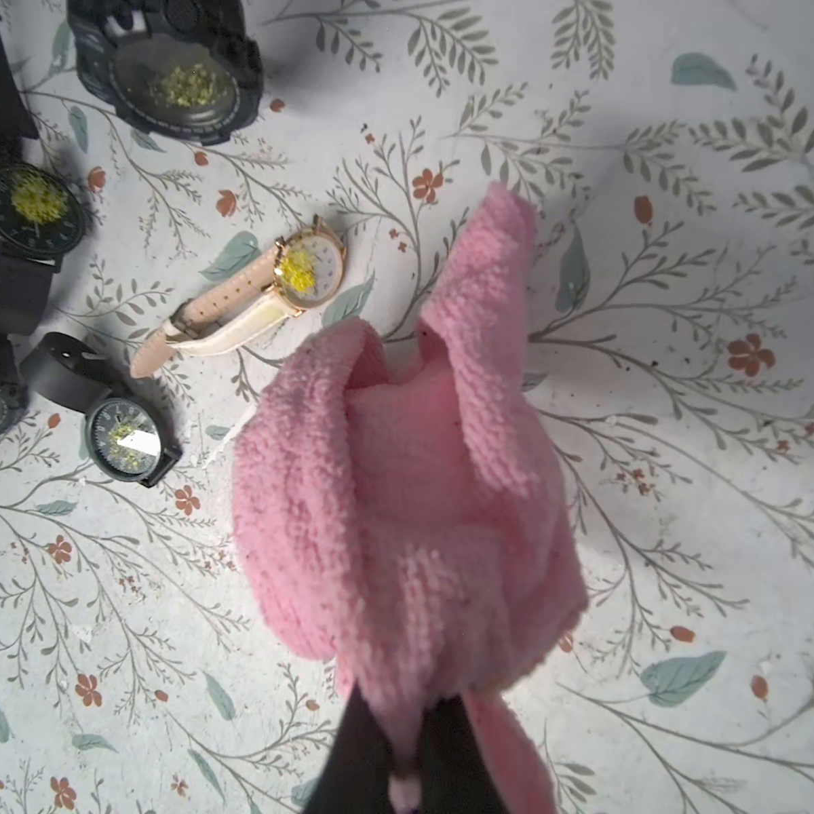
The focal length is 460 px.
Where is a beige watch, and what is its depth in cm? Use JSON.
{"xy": [292, 278], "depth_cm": 18.7}
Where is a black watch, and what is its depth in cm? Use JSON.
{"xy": [66, 371], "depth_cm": 21.1}
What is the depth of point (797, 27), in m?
0.16
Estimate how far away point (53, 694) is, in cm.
25.9
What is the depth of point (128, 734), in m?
0.25
